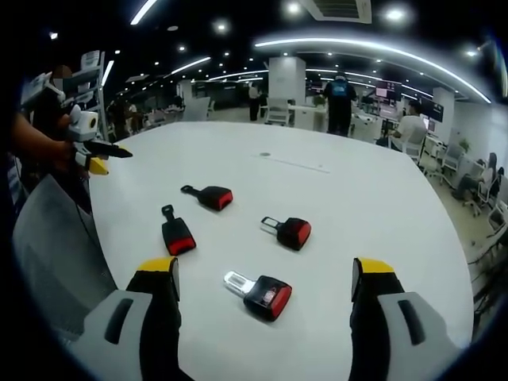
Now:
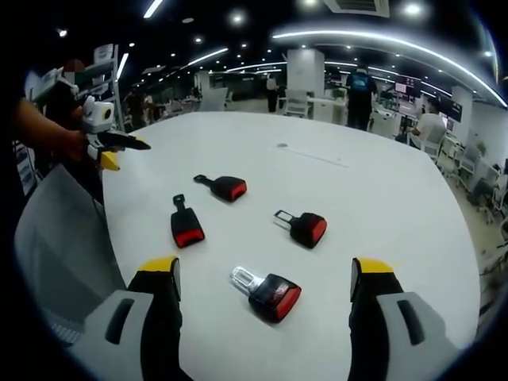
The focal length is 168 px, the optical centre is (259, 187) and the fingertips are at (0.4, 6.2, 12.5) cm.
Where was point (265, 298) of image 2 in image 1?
[259, 298]
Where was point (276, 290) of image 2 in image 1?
[269, 290]
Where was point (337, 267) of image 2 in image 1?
[325, 266]
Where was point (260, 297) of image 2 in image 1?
[255, 297]
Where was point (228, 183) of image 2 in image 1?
[214, 193]
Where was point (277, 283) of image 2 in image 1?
[269, 284]
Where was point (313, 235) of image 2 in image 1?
[299, 238]
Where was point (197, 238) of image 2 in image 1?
[189, 246]
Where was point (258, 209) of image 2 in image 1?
[245, 217]
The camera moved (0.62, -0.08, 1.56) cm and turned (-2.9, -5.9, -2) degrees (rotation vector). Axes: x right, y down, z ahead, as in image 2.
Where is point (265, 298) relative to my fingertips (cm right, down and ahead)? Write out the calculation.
In image 1: (259, 298)
Lens distortion: noticeable, but triangulation still works here
Without the rotation = (259, 298) rotated by (2.9, 5.9, 2) degrees = (272, 287)
Shift in y = 287 − 298 = -11 px
Pixels from centre = 287 − 187 = 100 px
Depth = (focal length × move down − pixels from centre × move ahead) / shift = (168 × (-0.08) − 100 × 1.56) / (-11) = (-13.44 − 156) / (-11) = -169.44 / (-11) = 15.4 cm
Right of the camera ≈ 0.6 cm
Down from the camera ≈ 12.1 cm
Offset = (right, down, depth) − fingertips = (0.6, 12.1, 15.4) − (0.4, 6.2, 12.5) = (0.2, 5.9, 2.9) cm
Would the fingertips close on that exact spot? no
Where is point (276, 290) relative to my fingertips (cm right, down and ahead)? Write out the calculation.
In image 1: (269, 290)
Lens distortion: noticeable, but triangulation still works here
Without the rotation = (269, 290) rotated by (2.9, 5.9, 2) degrees = (283, 280)
Shift in y = 280 − 290 = -10 px
Pixels from centre = 280 − 187 = 93 px
Depth = (focal length × move down − pixels from centre × move ahead) / shift = (168 × (-0.08) − 93 × 1.56) / (-10) = (-13.44 − 145.08) / (-10) = -158.52 / (-10) = 15.9 cm
Right of the camera ≈ 1.9 cm
Down from the camera ≈ 11.4 cm
Offset = (right, down, depth) − fingertips = (1.9, 11.4, 15.9) − (0.4, 6.2, 12.5) = (1.5, 5.2, 3.4) cm
Would the fingertips close on that exact spot? no
